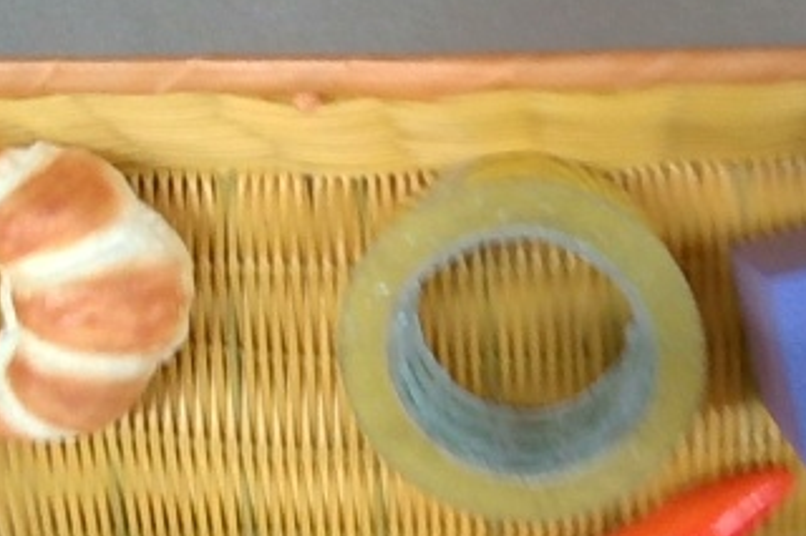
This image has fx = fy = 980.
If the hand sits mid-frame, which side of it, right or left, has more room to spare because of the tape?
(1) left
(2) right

1

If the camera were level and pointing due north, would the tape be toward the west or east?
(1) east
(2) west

1

